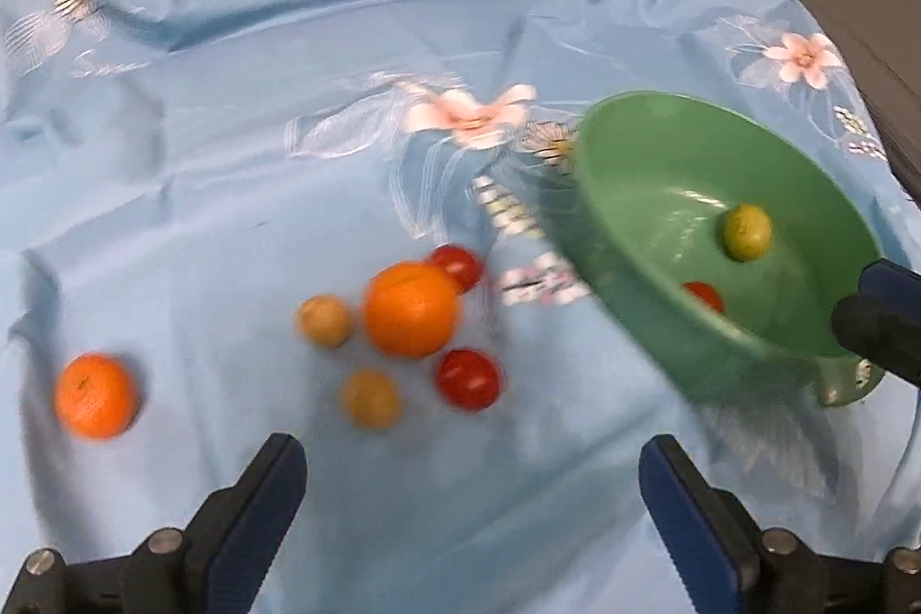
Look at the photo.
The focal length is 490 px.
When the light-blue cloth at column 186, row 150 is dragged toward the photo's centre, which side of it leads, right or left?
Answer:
Right.
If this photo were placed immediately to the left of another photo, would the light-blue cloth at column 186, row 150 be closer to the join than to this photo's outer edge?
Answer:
No.
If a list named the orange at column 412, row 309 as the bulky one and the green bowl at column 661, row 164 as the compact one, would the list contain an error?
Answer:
Yes.
